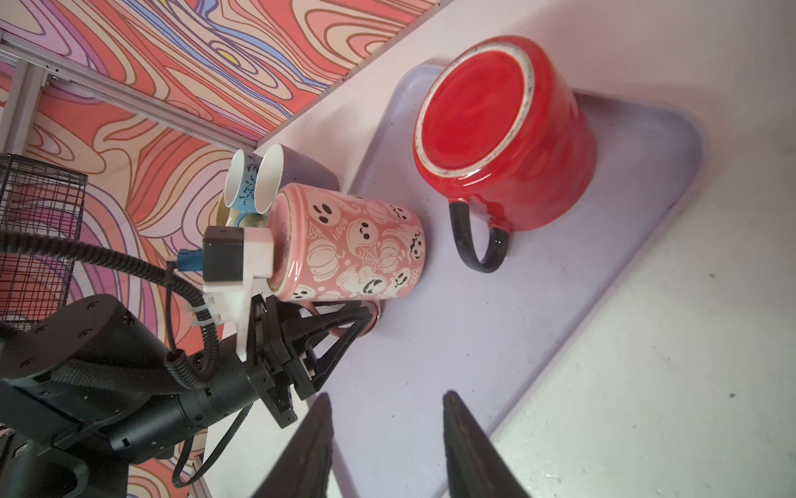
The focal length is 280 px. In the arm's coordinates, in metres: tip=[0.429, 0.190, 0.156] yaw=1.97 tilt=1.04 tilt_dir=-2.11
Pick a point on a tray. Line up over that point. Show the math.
Tray: at (471, 336)
Spot straight below the gripper: (525, 372)
Error right in the image ≈ -0.037 m
Error up in the image ≈ 0.022 m
Image right, in the arm's axes = (cos(yaw), sin(yaw)) = (cos(1.97), sin(1.97)) = (-0.389, 0.921)
Image up, in the arm's axes = (-sin(yaw), cos(yaw)) = (-0.921, -0.389)
Move = error right × image right + error up × image up = -0.037 × (-0.389, 0.921) + 0.022 × (-0.921, -0.389) = (-0.006, -0.043) m
New position = tip + move = (0.429, 0.190) + (-0.006, -0.043) = (0.423, 0.147) m
Distance to move = √((-0.006)² + (-0.043)²) = 0.043 m
Lined up before the move (within 0.02 m)? 0.043 ≥ 0.02, so no
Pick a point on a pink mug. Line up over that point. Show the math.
Pink mug: at (349, 244)
Spot straight below the gripper: (525, 372)
Error right in the image ≈ -0.082 m
Error up in the image ≈ 0.084 m
Image right, in the arm's axes = (cos(yaw), sin(yaw)) = (cos(1.97), sin(1.97)) = (-0.389, 0.921)
Image up, in the arm's axes = (-sin(yaw), cos(yaw)) = (-0.921, -0.389)
Move = error right × image right + error up × image up = -0.082 × (-0.389, 0.921) + 0.084 × (-0.921, -0.389) = (-0.045, -0.108) m
New position = tip + move = (0.429, 0.190) + (-0.045, -0.108) = (0.384, 0.082) m
Distance to move = √((-0.045)² + (-0.108)²) = 0.117 m
Lined up before the move (within 0.02 m)? 0.117 ≥ 0.02, so no
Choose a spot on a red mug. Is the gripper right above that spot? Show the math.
Red mug: at (504, 139)
Spot straight below the gripper: (525, 372)
Error right in the image ≈ 0.036 m (measured parallel to the ground, though from here the point appears left of the landing spot)
Error up in the image ≈ 0.106 m
Image right, in the arm's axes = (cos(yaw), sin(yaw)) = (cos(1.97), sin(1.97)) = (-0.389, 0.921)
Image up, in the arm's axes = (-sin(yaw), cos(yaw)) = (-0.921, -0.389)
Move = error right × image right + error up × image up = 0.036 × (-0.389, 0.921) + 0.106 × (-0.921, -0.389) = (-0.112, -0.008) m
New position = tip + move = (0.429, 0.190) + (-0.112, -0.008) = (0.317, 0.182) m
Distance to move = √((-0.112)² + (-0.008)²) = 0.112 m
Lined up (within 0.02 m)? 0.112 ≥ 0.02, so no
